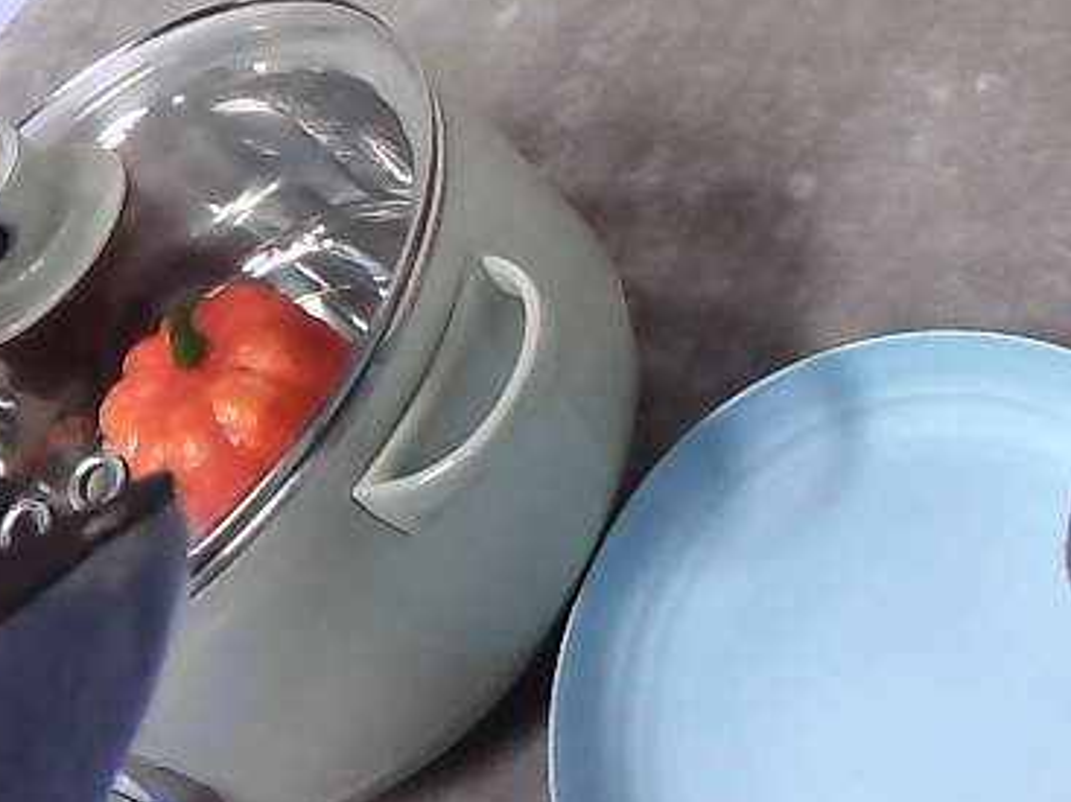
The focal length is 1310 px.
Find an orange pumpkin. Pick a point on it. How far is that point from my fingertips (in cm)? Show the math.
Where the fingertips would meet: pixel (629, 506), depth ≈ 13.4 cm
Orange pumpkin: pixel (220, 386), depth ≈ 40.1 cm
Forward = object depth − fingertip depth = 40.1 − 13.4 = 26.7 cm
Right of the fingertips ≈ -12.5 cm
Down from the fingertips ≈ 1.5 cm
Straight-line distance = √(forward² + right² + down²) = √(26.7² + (-12.5)² + 1.5²) = 29.5 cm
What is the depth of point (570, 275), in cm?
39.5
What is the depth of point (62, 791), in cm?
7.0
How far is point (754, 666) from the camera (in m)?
0.379
